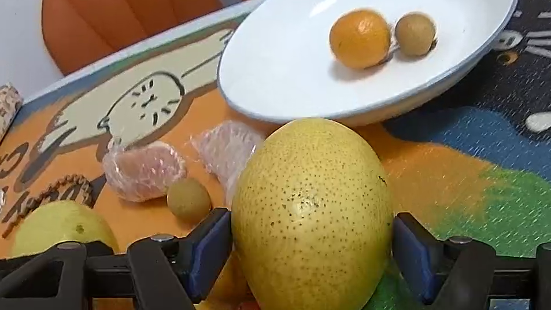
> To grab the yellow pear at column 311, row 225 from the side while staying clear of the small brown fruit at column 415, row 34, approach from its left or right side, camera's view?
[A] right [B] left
[B]
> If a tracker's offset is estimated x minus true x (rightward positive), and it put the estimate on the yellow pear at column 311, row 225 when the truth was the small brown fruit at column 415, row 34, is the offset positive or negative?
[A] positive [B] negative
[B]
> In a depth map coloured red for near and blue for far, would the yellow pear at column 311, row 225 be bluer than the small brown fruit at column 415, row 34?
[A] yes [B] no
[B]
